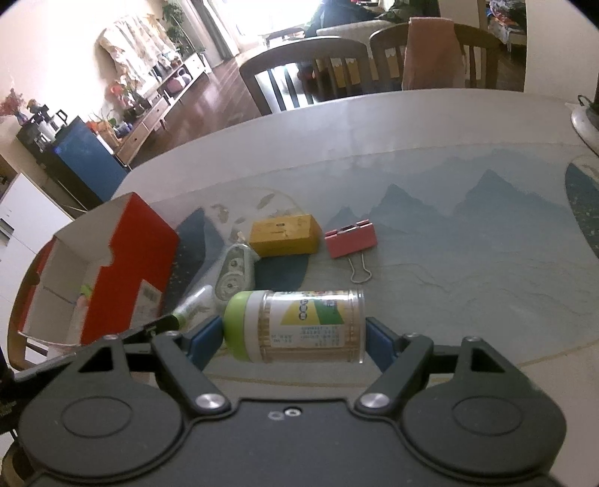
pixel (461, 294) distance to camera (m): 0.225
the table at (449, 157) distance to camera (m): 0.309
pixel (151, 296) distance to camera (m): 0.321
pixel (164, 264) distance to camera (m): 0.356
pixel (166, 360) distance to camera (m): 0.072
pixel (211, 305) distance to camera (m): 0.285
